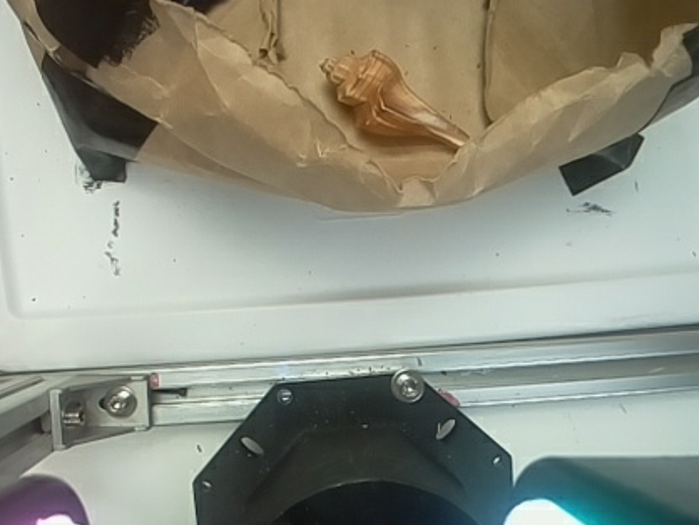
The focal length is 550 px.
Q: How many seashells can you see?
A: Just one.
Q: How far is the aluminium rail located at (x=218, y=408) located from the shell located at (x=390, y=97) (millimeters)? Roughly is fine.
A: 174 mm
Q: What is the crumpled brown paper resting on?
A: It is resting on a white surface.
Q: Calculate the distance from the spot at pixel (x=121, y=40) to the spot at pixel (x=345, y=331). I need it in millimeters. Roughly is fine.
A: 173 mm
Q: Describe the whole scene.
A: A spiral, orange-brown seashell lies in crumpled brown paper with some black patches, set on a white surface. Below it are metal rails and a black angular part fixed with screws. Purple and teal light glows in the bottom corners.
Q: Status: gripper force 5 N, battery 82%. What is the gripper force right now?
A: The gripper force is 5 N.
